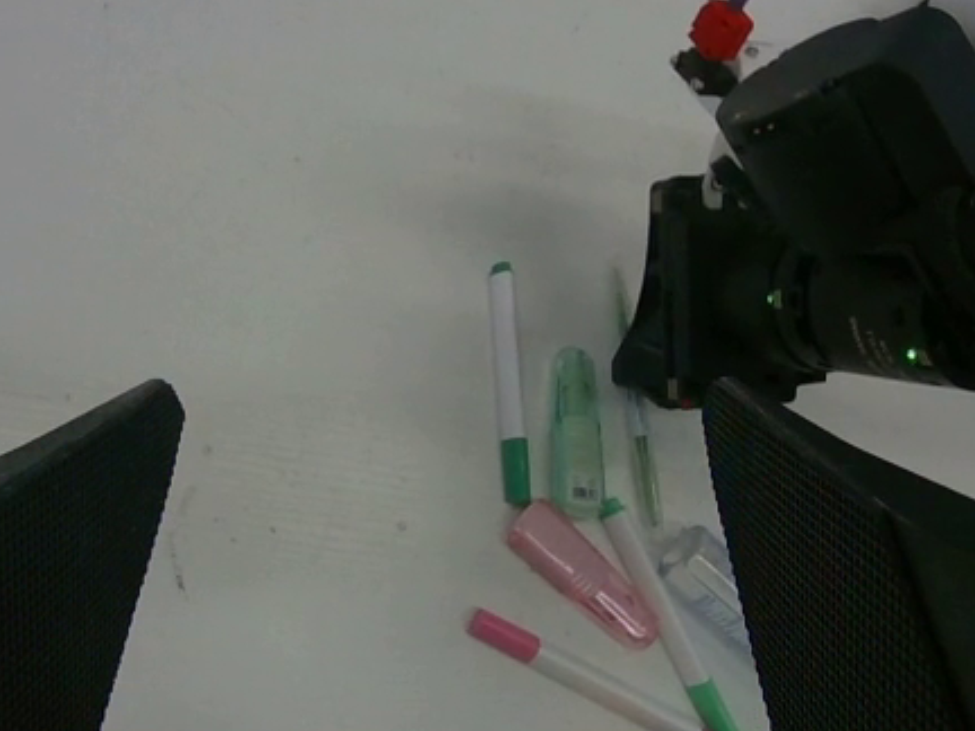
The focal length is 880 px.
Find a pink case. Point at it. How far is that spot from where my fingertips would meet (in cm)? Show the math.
Where the fingertips would meet: pixel (430, 448), depth ≈ 14.8 cm
Pink case: pixel (578, 571), depth ≈ 40.4 cm
Forward = object depth - fingertip depth = 40.4 - 14.8 = 25.6 cm
Right of the fingertips ≈ 5.4 cm
Down from the fingertips ≈ 9.9 cm
Distance = √(forward² + right² + down²) = √(25.6² + 5.4² + 9.9²) = 28.0 cm
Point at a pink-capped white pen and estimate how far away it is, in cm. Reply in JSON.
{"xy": [583, 675], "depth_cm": 39.1}
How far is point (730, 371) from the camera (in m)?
0.36
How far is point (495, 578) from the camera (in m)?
0.40
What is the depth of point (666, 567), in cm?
42.8
